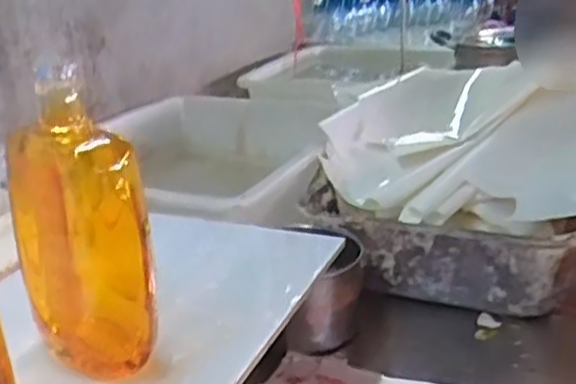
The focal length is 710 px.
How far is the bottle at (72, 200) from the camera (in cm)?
44.6
